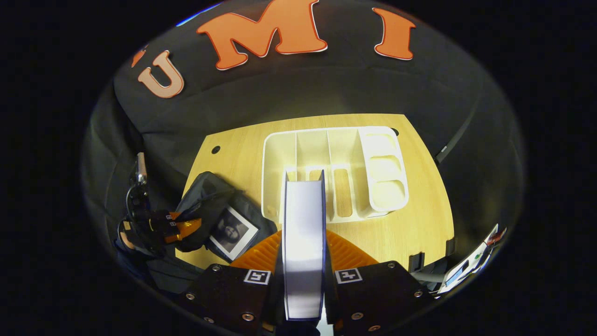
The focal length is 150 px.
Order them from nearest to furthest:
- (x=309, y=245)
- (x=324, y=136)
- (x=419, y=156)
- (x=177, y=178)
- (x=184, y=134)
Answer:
(x=309, y=245) < (x=324, y=136) < (x=419, y=156) < (x=184, y=134) < (x=177, y=178)

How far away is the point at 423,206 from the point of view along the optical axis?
0.359 metres

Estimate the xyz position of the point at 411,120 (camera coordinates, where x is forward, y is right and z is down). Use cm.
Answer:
(54.6, 55.6, -29.5)

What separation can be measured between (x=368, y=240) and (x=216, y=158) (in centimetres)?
72.3

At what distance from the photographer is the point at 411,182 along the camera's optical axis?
0.410 metres

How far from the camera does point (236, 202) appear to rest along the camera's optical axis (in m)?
0.464

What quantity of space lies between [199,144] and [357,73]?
985 millimetres

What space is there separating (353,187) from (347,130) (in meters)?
0.203

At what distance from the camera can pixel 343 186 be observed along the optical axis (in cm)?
45.3

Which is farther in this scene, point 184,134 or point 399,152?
point 184,134

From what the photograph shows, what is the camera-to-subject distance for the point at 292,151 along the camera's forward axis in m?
0.439

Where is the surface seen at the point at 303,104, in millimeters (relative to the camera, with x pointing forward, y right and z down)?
(550, 17, -314)

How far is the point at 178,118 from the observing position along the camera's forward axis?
0.543 metres

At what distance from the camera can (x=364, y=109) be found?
1.787 feet

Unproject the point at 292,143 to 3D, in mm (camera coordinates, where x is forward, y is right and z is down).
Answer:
(403, -20, -93)

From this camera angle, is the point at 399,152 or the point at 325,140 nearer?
the point at 399,152

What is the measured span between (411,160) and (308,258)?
566 millimetres

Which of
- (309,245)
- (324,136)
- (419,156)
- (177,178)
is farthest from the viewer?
(177,178)

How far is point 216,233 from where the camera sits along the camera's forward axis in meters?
0.412

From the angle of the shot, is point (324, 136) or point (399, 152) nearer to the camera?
point (399, 152)

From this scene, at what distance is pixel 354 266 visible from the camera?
0.073m

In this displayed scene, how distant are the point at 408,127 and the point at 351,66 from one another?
0.423m

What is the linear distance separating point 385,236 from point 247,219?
16.82 inches
